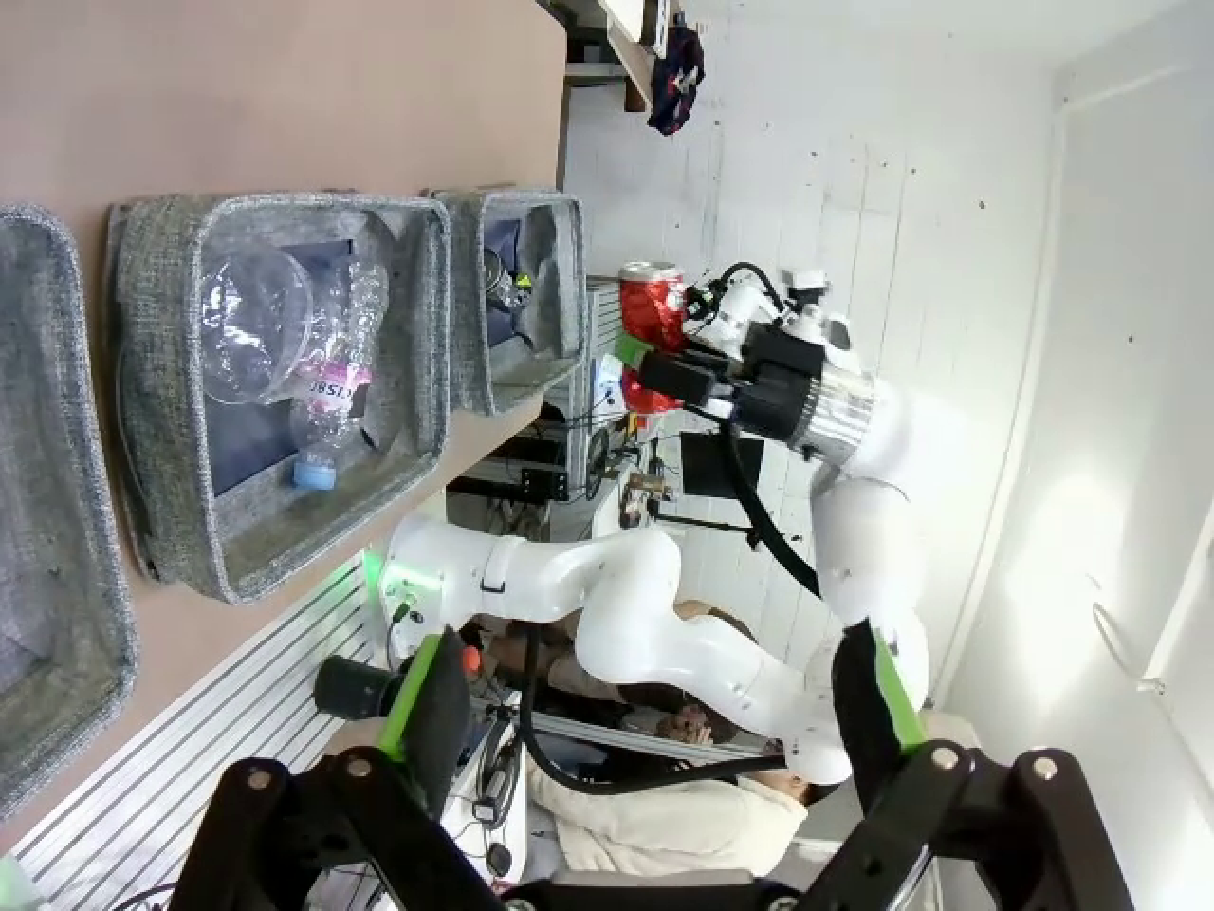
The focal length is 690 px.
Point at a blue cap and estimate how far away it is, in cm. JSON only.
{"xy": [310, 475], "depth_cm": 46.6}
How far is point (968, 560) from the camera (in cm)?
352.1
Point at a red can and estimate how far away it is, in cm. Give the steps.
Location: (651, 285)
Opposite edges: (621, 308), (683, 305)
Size in the image = sqrt((683 - 621)**2 + (308 - 305)**2) = 62 px
Actual size ~ 5.1 cm
Depth = focal length * actual size / size in the image = 690 * 5.1 / 62 = 56.8 cm
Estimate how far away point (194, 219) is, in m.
0.263
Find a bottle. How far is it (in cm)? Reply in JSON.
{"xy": [323, 426], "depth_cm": 46.3}
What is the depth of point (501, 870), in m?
1.230
